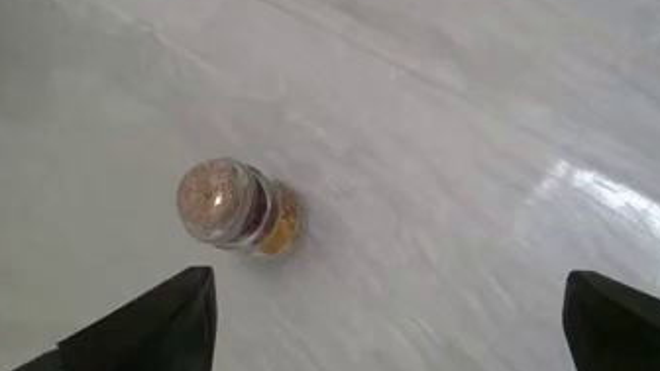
[INFO] longest extent of the jar located at (240, 211) (cm): 6
[INFO] the jar located at (240, 211) est. width (cm): 4
